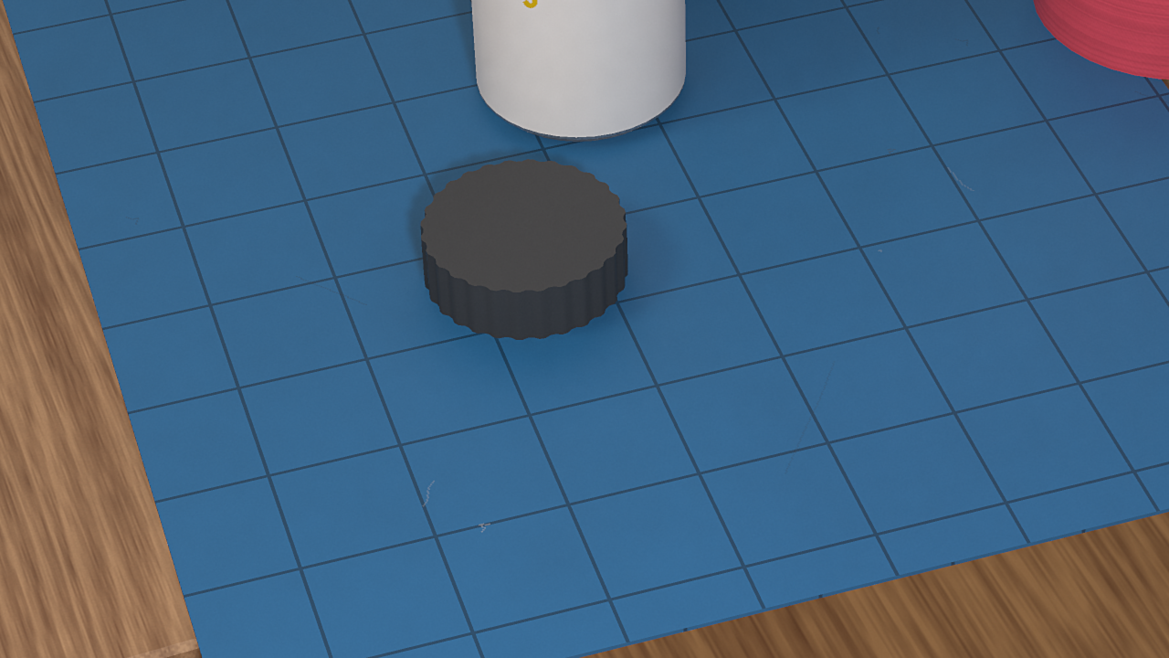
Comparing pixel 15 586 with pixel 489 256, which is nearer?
pixel 15 586

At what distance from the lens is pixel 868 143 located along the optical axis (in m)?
1.05

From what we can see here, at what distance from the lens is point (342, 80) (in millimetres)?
1078

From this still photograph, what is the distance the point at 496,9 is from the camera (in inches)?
40.38

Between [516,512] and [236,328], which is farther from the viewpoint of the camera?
[236,328]

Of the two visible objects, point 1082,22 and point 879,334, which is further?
point 1082,22

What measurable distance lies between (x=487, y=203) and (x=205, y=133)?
10.9cm

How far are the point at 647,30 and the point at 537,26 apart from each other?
0.113 ft

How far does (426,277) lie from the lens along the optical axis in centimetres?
99.8

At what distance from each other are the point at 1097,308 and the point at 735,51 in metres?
0.16

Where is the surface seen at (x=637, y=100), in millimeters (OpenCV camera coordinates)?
(16, -70, 1042)

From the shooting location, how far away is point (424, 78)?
107.8 cm

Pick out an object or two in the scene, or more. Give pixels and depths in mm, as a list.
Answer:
- cap [524,249]: 985 mm

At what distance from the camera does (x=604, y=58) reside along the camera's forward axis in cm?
102.6

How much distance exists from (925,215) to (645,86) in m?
0.10

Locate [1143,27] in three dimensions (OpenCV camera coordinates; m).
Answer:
(0.174, -0.094, 1.055)

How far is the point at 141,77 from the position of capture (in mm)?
1082

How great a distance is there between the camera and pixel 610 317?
0.99m
